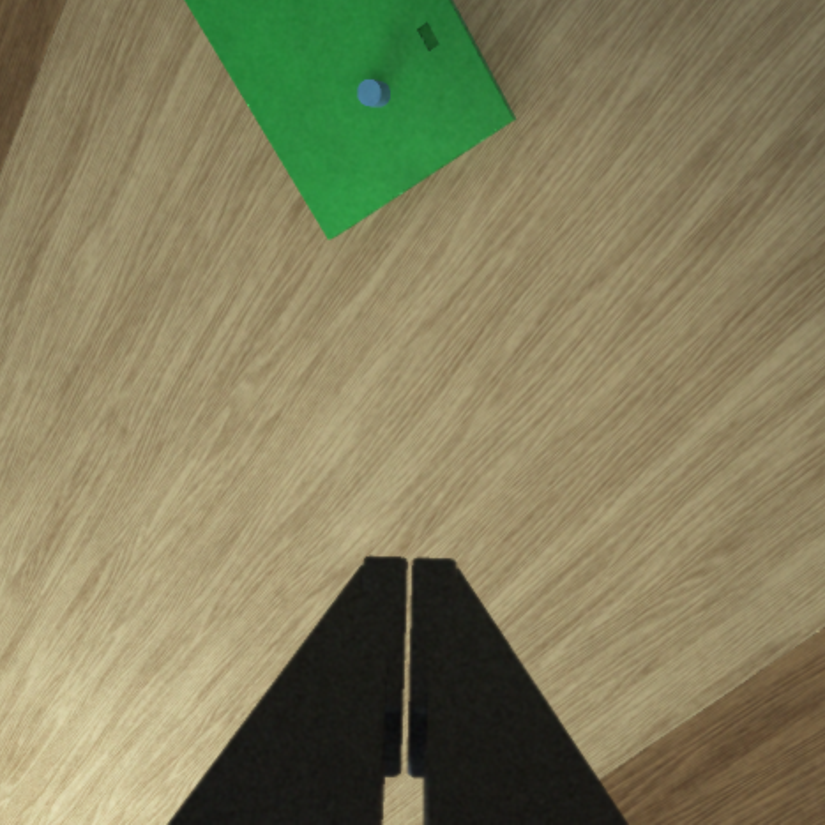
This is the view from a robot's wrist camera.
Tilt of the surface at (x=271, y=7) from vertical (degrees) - 90 deg
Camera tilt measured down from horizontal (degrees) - 64 deg
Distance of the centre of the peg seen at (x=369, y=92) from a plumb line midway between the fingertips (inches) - 6 in
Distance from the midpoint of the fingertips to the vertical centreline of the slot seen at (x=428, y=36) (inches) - 6 in
